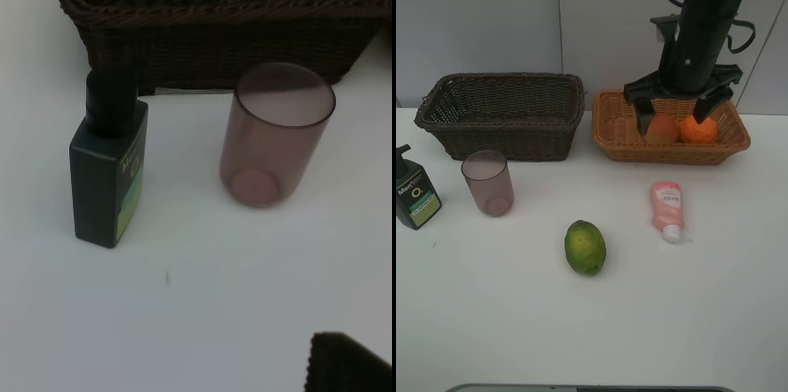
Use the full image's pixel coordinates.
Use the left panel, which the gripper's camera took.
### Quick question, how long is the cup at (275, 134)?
About 11.0 centimetres, I think.

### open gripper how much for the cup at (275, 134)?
6.4 centimetres or so.

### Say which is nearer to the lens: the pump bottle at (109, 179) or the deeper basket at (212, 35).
That's the pump bottle.

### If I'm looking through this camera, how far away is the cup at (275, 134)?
Approximately 37.8 centimetres.

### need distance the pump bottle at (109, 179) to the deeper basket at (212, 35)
Just about 18.7 centimetres.

